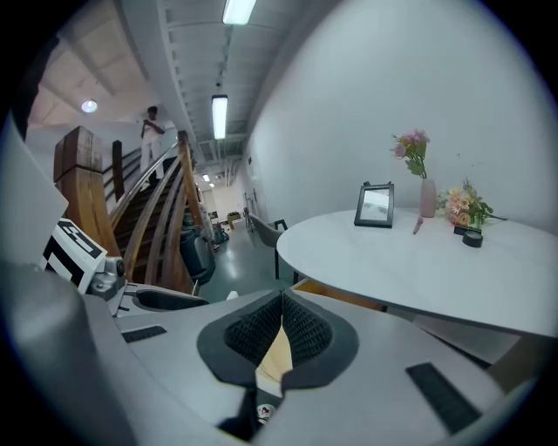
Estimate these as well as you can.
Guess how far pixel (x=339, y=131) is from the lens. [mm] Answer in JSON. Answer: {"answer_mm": 723}
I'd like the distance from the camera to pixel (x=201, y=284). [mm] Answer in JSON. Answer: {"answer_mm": 1560}
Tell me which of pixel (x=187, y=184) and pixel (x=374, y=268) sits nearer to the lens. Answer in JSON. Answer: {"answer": "pixel (x=374, y=268)"}
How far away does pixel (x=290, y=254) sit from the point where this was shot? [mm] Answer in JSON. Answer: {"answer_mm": 308}
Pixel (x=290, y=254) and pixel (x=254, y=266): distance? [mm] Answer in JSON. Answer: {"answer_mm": 1724}
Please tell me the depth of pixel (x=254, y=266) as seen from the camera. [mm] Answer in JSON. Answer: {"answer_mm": 1870}
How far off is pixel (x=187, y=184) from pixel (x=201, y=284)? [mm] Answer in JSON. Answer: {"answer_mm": 1681}
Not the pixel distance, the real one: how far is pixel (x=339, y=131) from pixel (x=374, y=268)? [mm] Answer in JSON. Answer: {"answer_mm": 889}
